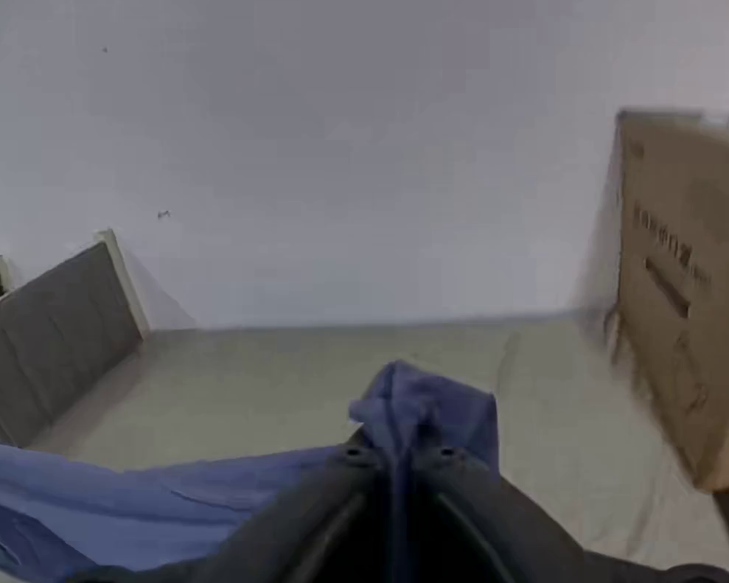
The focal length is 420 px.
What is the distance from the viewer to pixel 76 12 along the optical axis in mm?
938

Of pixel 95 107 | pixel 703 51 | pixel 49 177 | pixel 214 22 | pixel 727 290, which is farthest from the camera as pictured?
pixel 49 177

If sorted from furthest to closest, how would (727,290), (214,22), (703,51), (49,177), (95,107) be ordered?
(49,177), (95,107), (214,22), (703,51), (727,290)

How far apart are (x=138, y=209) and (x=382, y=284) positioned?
2.647 feet

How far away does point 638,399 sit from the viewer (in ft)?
2.21

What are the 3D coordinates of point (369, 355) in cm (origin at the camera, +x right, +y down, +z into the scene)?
(1.2, 15.8, 102.1)

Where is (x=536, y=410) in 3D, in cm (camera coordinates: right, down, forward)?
(32.2, 23.1, 73.0)

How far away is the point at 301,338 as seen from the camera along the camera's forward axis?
1159mm

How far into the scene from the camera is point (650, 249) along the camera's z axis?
706 millimetres

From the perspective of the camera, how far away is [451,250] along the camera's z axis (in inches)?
40.26

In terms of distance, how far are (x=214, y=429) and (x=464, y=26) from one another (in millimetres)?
1040

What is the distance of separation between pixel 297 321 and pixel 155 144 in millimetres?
676

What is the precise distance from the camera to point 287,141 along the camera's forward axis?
3.266ft

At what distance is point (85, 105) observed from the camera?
3.533 feet

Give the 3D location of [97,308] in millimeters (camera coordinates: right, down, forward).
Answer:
(-859, 68, 1182)

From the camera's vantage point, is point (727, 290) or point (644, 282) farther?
point (644, 282)

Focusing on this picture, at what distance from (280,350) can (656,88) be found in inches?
45.42

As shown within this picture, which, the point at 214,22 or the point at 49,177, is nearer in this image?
the point at 214,22

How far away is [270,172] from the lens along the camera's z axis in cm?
104.2

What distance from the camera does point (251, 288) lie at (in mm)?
1220

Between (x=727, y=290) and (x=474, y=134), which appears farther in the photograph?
(x=474, y=134)

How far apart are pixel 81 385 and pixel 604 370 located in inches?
55.22

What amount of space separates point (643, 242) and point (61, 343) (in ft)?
5.00
